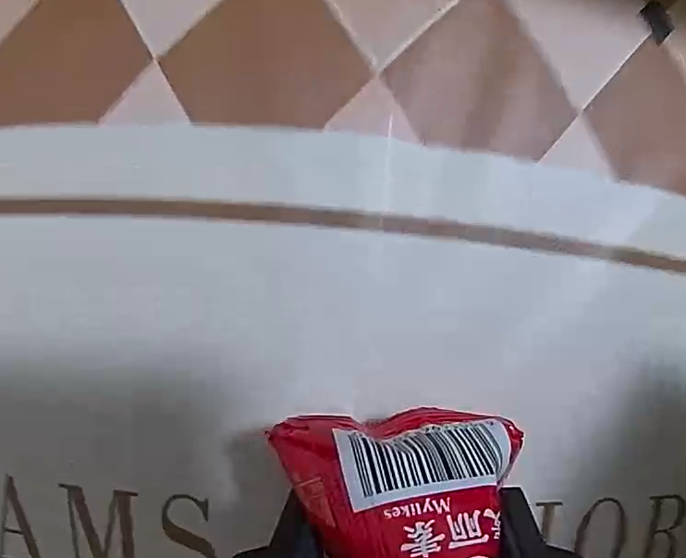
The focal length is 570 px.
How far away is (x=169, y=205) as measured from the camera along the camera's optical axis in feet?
0.457

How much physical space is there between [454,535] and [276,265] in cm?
7.9

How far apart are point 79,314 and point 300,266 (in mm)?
59

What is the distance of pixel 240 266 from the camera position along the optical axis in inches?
5.52

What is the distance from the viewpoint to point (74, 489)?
0.434 feet

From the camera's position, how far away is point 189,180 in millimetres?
140

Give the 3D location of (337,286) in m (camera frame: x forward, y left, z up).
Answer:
(0.143, 0.001, -0.002)

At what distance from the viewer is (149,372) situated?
0.447 feet

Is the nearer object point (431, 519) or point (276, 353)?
point (431, 519)

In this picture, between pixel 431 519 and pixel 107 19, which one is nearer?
pixel 431 519

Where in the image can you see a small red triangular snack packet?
(422, 540)

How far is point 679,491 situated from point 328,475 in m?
0.128

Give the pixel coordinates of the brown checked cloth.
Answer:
(249, 31)

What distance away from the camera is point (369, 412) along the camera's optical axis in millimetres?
141

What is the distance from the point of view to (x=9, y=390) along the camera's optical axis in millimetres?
132

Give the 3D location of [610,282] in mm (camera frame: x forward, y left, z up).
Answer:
(151, -77, 0)

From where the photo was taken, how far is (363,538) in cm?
8.9
